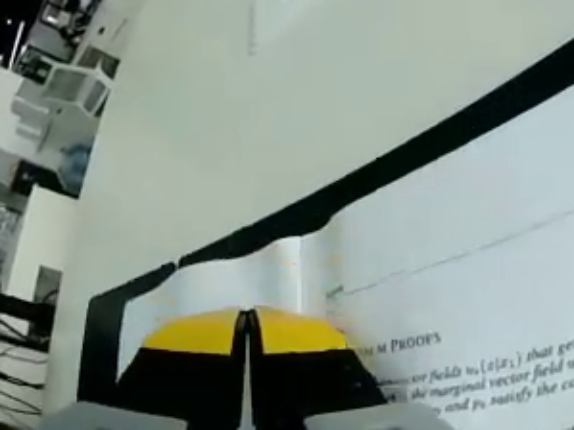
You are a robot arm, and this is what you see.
Query: what is distance between the spot at (269, 342) and the spot at (75, 296)
(Unit: centimeters) Reply in plain English.
Result: The direct distance between the spot at (269, 342) and the spot at (75, 296) works out to 39 cm.
Query: The spot at (75, 296) and the spot at (269, 342): which of them is farther from the lens? Reply in plain English.
Result: Measured from the camera, the farther of the spot at (75, 296) and the spot at (269, 342) is the spot at (75, 296).
Query: Depth estimate for the spot at (143, 331), please. (Unit: centimeters) Reply in plain English.
Result: The spot at (143, 331) is at a depth of 23 cm.
Query: I'd like to know the distance between the spot at (144, 68) and the spot at (143, 331). (Unit: centimeters) Reply in plain English.
Result: The spot at (143, 331) lies at a distance from the spot at (144, 68) of about 37 cm.
Query: Let me know the depth of the spot at (144, 68). (Unit: centimeters) Reply in plain English.
Result: The z-distance from the camera to the spot at (144, 68) is 47 cm.
Query: How much distance separates the camera from the spot at (505, 91)? (Unit: centimeters) Reply in plain English.
Result: The spot at (505, 91) lies at roughly 9 cm from the camera.
